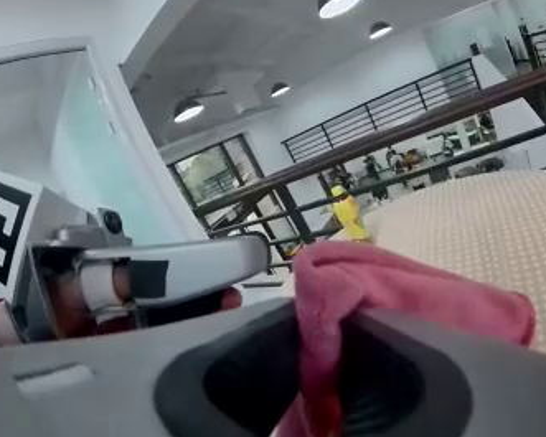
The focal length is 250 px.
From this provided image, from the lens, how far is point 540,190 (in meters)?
0.427

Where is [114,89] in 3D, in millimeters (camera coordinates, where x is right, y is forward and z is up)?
(-1157, 1523, 853)

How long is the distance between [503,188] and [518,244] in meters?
0.256

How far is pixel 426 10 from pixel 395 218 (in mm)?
6671

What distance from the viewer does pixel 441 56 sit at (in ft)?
15.709

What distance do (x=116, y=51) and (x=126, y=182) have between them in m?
0.991

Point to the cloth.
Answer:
[388,291]

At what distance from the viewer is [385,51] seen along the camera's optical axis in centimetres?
521.5

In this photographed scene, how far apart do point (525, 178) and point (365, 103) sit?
6.688 m

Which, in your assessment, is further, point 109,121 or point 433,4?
point 433,4

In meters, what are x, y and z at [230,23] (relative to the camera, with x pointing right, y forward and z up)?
(-0.948, 3.853, 3.561)

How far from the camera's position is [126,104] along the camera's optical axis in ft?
5.188

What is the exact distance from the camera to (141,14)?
127.8 centimetres

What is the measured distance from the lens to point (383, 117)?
241.06 inches

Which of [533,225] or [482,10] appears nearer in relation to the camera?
[533,225]

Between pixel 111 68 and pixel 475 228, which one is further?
pixel 111 68

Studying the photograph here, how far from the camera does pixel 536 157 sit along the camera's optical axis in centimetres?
247.0

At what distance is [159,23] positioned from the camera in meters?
1.307
